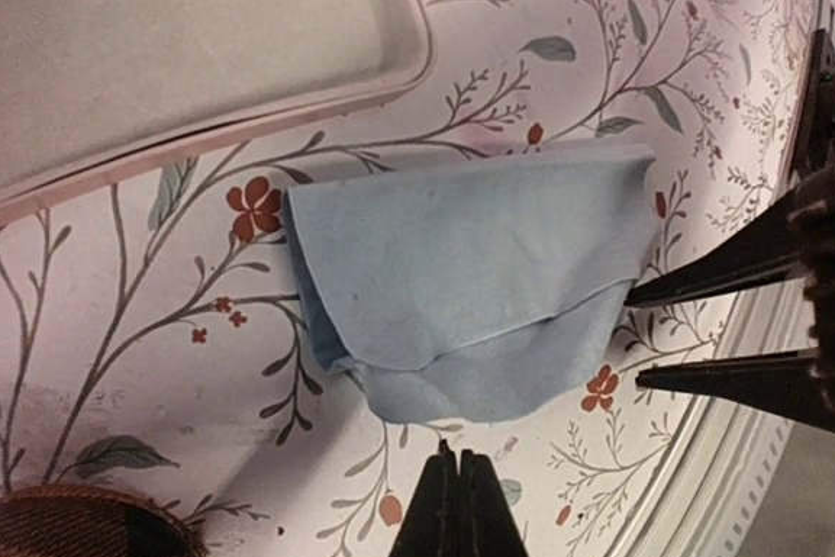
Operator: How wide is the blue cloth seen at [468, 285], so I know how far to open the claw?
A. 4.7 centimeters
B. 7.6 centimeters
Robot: B
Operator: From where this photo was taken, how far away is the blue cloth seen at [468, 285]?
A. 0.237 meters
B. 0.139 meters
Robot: B
